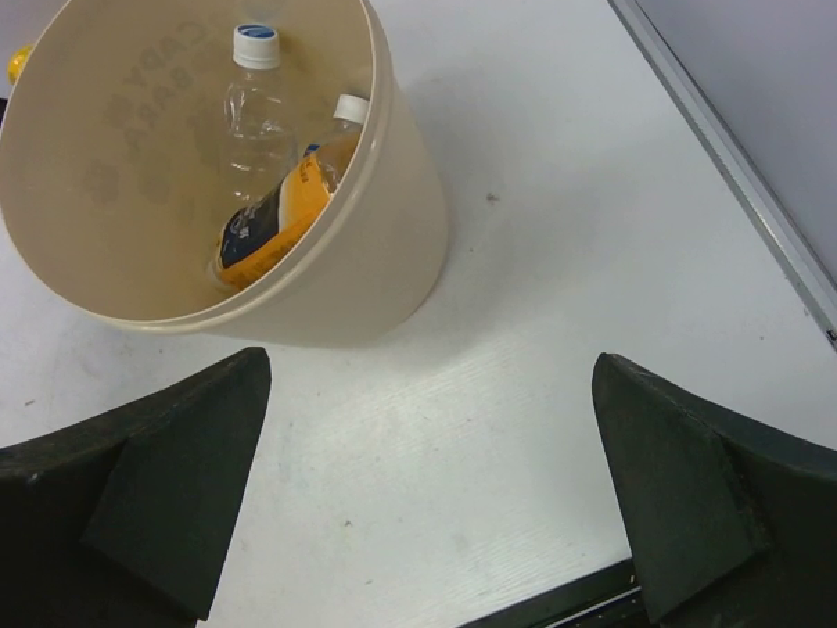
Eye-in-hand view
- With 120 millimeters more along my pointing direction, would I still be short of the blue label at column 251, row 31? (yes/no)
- Yes
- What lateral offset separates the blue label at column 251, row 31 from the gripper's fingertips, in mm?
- 128 millimeters to the left, roughly.
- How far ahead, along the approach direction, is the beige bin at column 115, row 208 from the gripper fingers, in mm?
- About 206 millimeters.
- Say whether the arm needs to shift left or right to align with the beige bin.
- left
